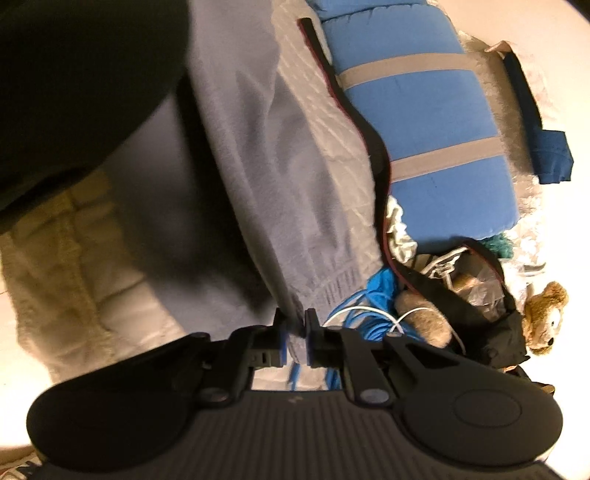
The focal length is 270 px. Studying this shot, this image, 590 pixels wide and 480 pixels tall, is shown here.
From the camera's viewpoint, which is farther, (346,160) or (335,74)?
(335,74)

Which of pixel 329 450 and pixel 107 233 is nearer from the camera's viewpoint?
pixel 329 450

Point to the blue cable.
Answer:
[376, 326]

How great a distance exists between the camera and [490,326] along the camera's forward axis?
0.408 metres

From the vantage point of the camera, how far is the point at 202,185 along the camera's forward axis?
0.160m

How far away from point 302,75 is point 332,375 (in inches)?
17.70

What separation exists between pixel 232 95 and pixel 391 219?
1.298 feet

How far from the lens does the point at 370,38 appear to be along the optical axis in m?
0.452

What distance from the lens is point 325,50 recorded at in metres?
0.471

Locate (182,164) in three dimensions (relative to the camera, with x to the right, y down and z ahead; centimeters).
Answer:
(-6.7, -5.2, 15.1)

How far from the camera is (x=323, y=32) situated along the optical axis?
0.487m

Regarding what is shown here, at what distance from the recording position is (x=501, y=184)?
462 millimetres

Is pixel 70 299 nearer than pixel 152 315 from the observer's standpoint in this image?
Yes

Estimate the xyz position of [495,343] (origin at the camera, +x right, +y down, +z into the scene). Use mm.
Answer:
(371, 170, 379)

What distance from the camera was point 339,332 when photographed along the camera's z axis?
102 mm

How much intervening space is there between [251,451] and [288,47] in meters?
0.501

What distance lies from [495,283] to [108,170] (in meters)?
0.619

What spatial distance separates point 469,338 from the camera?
1.360ft
